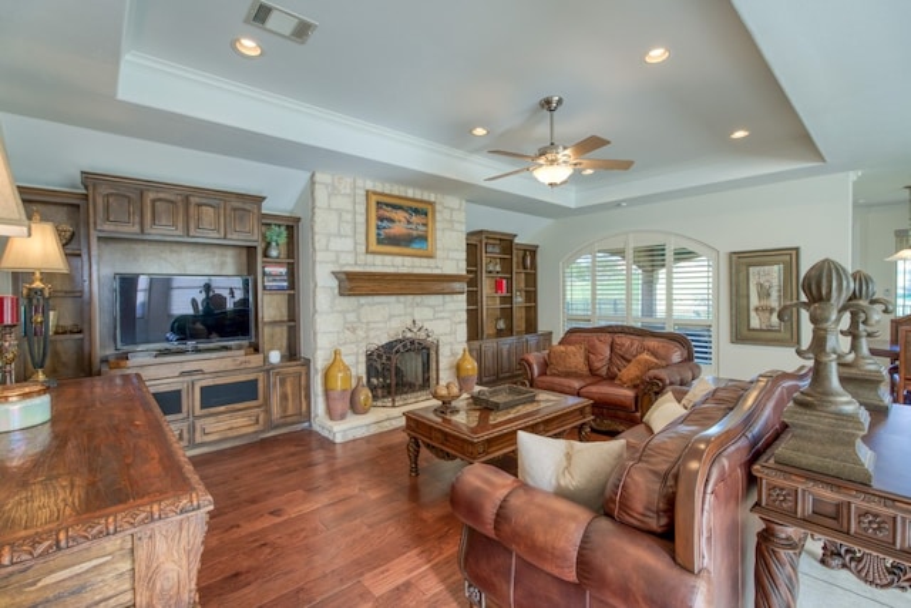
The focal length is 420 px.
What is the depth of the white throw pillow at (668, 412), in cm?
274.4
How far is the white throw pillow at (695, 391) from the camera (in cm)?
287.8
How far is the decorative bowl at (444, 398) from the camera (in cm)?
330.9
